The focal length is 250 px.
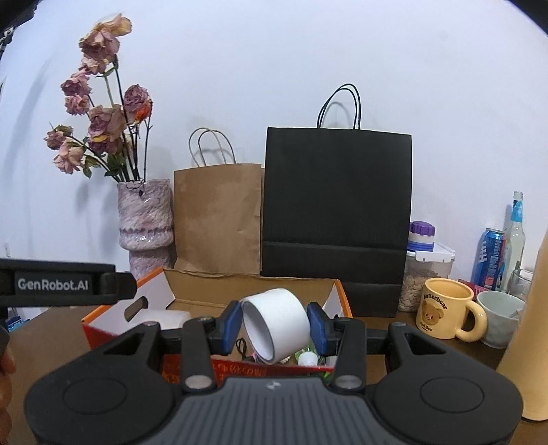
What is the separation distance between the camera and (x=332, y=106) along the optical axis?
0.465m

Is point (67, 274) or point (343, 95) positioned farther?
point (343, 95)

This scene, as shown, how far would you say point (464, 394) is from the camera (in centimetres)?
4.1

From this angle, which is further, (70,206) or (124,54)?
(70,206)

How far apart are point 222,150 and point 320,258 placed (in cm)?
31.8

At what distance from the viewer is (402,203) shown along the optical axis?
14.96 inches

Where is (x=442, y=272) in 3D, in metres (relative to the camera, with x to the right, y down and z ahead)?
(0.310, 0.046, 0.397)

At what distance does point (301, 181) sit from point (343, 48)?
35.0 cm

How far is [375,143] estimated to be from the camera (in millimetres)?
372

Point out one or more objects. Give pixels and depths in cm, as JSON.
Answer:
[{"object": "yellow mug", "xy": [445, 308], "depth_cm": 32.6}, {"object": "white tape roll", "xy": [277, 325], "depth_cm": 12.6}]

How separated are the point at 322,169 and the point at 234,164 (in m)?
0.178

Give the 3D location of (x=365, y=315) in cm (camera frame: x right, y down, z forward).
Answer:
(16.5, 12.4, 43.2)

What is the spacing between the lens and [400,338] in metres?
0.077

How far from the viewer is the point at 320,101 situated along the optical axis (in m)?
0.465

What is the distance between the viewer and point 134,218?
1.530 feet

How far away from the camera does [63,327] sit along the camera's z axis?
32.5cm

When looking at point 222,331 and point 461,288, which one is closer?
point 222,331

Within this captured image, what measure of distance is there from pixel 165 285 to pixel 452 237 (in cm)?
62.4
